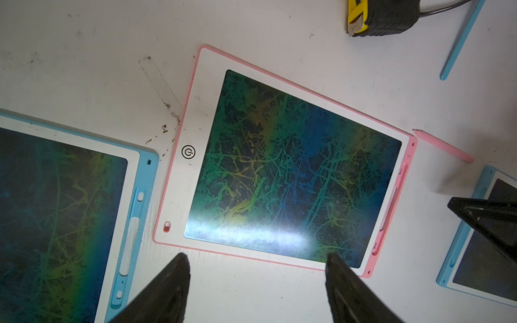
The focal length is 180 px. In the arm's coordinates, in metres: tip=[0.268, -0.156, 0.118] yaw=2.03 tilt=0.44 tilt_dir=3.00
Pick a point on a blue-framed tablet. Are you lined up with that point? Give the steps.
Blue-framed tablet: at (78, 181)
Spot straight below the gripper: (232, 198)
Error right in the picture ≈ -0.140 m
Error up in the picture ≈ 0.027 m
Picture right, in the arm's axes = (cos(yaw), sin(yaw)) = (cos(2.03), sin(2.03)) = (-0.443, 0.896)
Picture up, in the arm's axes = (-sin(yaw), cos(yaw)) = (-0.896, -0.443)
Move = error right × picture right + error up × picture up = -0.140 × (-0.443, 0.896) + 0.027 × (-0.896, -0.443) = (0.038, -0.137) m
Goal = tip + move = (0.268, -0.156) + (0.038, -0.137) = (0.306, -0.293) m
Distance to move = √(0.038² + (-0.137)²) = 0.142 m
Lined up (within 0.02 m)? 0.142 ≥ 0.02, so no
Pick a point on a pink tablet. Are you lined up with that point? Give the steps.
Pink tablet: at (288, 172)
Spot straight below the gripper: (232, 198)
Error right in the picture ≈ 0.064 m
Error up in the picture ≈ 0.025 m
Picture right, in the arm's axes = (cos(yaw), sin(yaw)) = (cos(2.03), sin(2.03)) = (-0.443, 0.896)
Picture up, in the arm's axes = (-sin(yaw), cos(yaw)) = (-0.896, -0.443)
Move = error right × picture right + error up × picture up = 0.064 × (-0.443, 0.896) + 0.025 × (-0.896, -0.443) = (-0.051, 0.046) m
Goal = tip + move = (0.268, -0.156) + (-0.051, 0.046) = (0.217, -0.110) m
Distance to move = √((-0.051)² + 0.046²) = 0.069 m
Lined up (within 0.02 m)? 0.069 ≥ 0.02, so no
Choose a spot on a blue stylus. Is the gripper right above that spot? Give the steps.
Blue stylus: at (460, 41)
Spot straight below the gripper: (232, 198)
Error right in the picture ≈ 0.300 m
Error up in the picture ≈ 0.178 m
Picture right, in the arm's axes = (cos(yaw), sin(yaw)) = (cos(2.03), sin(2.03)) = (-0.443, 0.896)
Picture up, in the arm's axes = (-sin(yaw), cos(yaw)) = (-0.896, -0.443)
Move = error right × picture right + error up × picture up = 0.300 × (-0.443, 0.896) + 0.178 × (-0.896, -0.443) = (-0.292, 0.190) m
Goal = tip + move = (0.268, -0.156) + (-0.292, 0.190) = (-0.024, 0.034) m
Distance to move = √((-0.292)² + 0.190²) = 0.348 m
Lined up (within 0.02 m)? 0.348 ≥ 0.02, so no
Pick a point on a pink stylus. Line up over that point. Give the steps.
Pink stylus: at (422, 135)
Spot straight below the gripper: (232, 198)
Error right in the picture ≈ 0.257 m
Error up in the picture ≈ 0.064 m
Picture right, in the arm's axes = (cos(yaw), sin(yaw)) = (cos(2.03), sin(2.03)) = (-0.443, 0.896)
Picture up, in the arm's axes = (-sin(yaw), cos(yaw)) = (-0.896, -0.443)
Move = error right × picture right + error up × picture up = 0.257 × (-0.443, 0.896) + 0.064 × (-0.896, -0.443) = (-0.171, 0.202) m
Goal = tip + move = (0.268, -0.156) + (-0.171, 0.202) = (0.097, 0.046) m
Distance to move = √((-0.171)² + 0.202²) = 0.265 m
Already lined up (within 0.02 m)? 0.265 ≥ 0.02, so no
